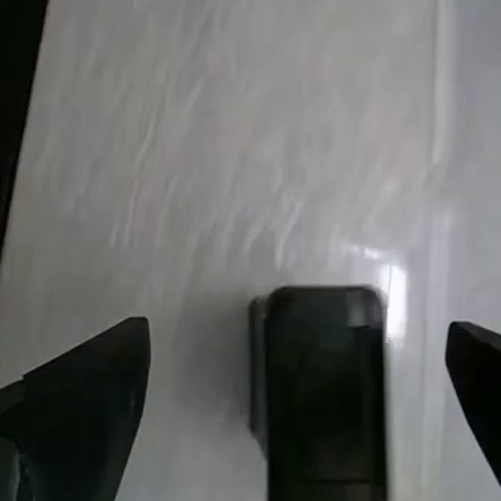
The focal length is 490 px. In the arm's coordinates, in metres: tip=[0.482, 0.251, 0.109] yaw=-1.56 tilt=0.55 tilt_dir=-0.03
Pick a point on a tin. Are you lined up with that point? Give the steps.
Tin: at (321, 400)
Where the gripper would land: (294, 339)
Error right in the picture ≈ 0.007 m
Error up in the picture ≈ -0.015 m
Picture right, in the arm's axes = (cos(yaw), sin(yaw)) = (cos(-1.56), sin(-1.56)) = (0.011, -1.000)
Picture up, in the arm's axes = (-sin(yaw), cos(yaw)) = (1.000, 0.011)
Move = error right × picture right + error up × picture up = 0.007 × (0.011, -1.000) + (-0.015) × (1.000, 0.011) = (-0.015, -0.007) m
Target = tip + move = (0.482, 0.251) + (-0.015, -0.007) = (0.467, 0.244) m
Distance to move = √((-0.015)² + (-0.007)²) = 0.017 m
Lined up (within 0.02 m)? 0.017 < 0.02, so yes
